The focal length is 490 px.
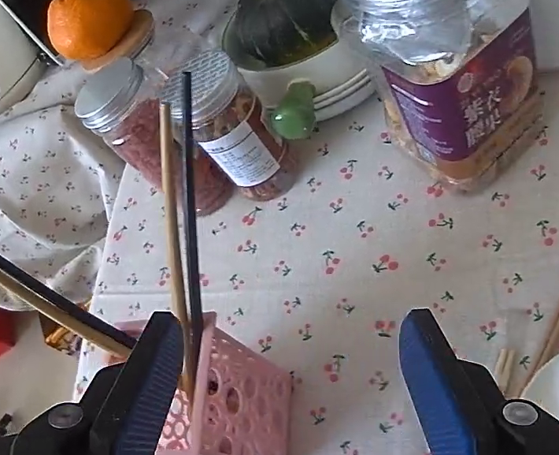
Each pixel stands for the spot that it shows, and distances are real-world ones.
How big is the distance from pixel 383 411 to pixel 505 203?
0.508ft

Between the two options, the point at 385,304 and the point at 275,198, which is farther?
the point at 275,198

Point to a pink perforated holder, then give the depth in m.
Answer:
(224, 404), 0.237 m

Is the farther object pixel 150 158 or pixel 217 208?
pixel 217 208

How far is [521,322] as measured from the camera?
256 millimetres

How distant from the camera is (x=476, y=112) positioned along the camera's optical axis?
0.253 meters

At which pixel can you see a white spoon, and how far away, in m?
(554,380), 0.217 m

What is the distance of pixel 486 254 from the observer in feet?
0.943

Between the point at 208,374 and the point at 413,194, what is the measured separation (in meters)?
0.195

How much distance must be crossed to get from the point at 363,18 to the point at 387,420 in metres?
0.227

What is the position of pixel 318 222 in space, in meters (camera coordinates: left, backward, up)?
(-0.029, -0.361, 0.003)

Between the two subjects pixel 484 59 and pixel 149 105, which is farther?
pixel 149 105

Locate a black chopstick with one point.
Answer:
[190, 195]

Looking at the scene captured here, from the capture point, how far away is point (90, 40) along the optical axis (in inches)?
14.75

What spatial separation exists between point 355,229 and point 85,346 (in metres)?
0.265

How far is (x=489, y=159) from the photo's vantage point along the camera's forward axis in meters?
0.289

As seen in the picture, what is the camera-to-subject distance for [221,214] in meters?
0.411

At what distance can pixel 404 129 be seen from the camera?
0.318 metres

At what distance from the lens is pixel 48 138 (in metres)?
0.547

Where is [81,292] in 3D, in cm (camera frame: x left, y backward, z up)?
(31.4, -72.2, -10.5)
